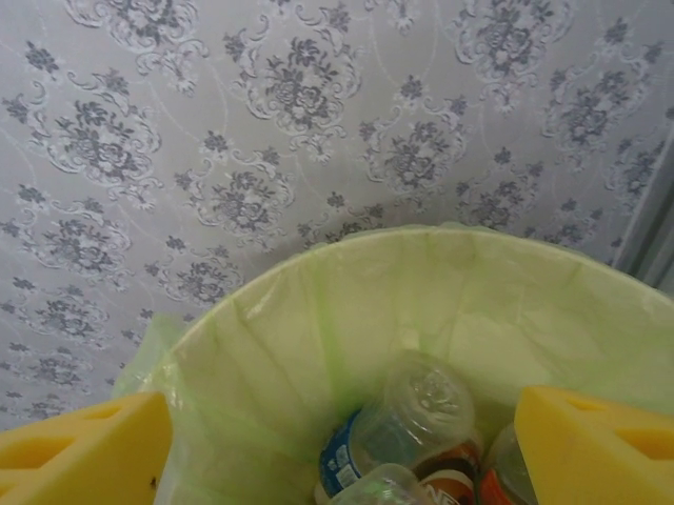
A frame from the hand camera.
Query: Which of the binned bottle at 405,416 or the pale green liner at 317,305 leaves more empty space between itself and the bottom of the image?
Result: the pale green liner
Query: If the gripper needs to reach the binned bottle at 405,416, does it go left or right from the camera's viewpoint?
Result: right
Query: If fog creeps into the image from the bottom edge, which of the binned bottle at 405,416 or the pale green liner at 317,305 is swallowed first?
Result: the binned bottle
